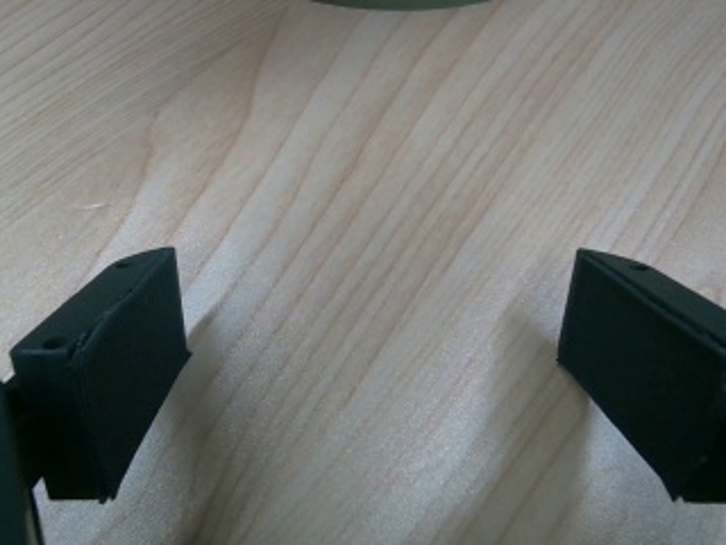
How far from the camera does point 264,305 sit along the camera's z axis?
0.105m

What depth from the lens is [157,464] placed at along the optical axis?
9.0 cm

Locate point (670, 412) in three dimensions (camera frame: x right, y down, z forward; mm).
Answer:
(42, 19, 70)

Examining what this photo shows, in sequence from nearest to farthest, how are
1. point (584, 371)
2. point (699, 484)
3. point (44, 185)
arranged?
point (699, 484) < point (584, 371) < point (44, 185)

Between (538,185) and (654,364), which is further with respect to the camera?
(538,185)

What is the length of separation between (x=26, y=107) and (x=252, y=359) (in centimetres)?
9.6

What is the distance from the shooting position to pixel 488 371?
0.334ft

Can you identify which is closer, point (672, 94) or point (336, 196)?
point (336, 196)

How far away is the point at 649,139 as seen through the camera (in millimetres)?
131

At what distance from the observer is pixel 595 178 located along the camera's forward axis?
0.125m

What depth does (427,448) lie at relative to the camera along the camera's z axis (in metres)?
0.094

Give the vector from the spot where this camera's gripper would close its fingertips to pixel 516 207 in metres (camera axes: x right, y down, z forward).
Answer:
(0.034, -0.023, 0.006)

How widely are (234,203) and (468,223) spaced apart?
2.18 inches

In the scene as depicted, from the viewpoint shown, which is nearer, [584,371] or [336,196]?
[584,371]

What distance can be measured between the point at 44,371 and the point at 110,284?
19mm

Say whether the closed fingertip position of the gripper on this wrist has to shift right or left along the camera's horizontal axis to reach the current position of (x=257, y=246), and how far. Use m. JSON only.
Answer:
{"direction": "left", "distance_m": 0.027}

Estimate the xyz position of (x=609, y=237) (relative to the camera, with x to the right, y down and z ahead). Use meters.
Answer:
(0.057, -0.008, 0.117)

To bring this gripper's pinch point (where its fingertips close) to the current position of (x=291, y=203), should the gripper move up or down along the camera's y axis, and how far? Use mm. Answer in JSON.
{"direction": "up", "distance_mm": 24}

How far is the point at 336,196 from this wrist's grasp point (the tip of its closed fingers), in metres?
0.028

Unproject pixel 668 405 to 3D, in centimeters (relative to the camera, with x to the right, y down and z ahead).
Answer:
(4.2, 1.8, 7.0)

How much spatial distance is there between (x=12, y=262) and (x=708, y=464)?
133 millimetres

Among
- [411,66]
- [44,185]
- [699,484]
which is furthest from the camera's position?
[411,66]

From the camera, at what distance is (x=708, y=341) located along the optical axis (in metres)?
0.064

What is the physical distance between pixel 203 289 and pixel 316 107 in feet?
0.190

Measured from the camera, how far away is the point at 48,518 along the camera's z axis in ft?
0.270

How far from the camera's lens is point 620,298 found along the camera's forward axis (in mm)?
78

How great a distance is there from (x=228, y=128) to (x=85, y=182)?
0.038 metres
